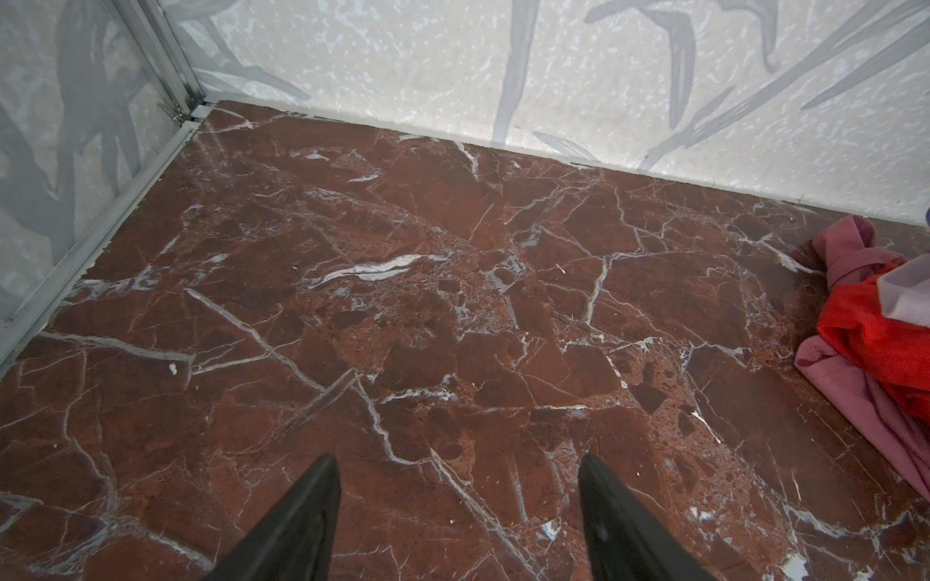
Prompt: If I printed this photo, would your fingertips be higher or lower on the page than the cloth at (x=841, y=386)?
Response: Lower

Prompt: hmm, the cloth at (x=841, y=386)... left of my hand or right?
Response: Right

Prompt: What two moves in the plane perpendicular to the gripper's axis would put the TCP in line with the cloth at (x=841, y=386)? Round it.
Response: Right 33 cm / down 11 cm

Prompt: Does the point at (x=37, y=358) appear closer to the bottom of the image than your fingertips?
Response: No

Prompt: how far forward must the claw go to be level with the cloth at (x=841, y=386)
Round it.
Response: 15 cm

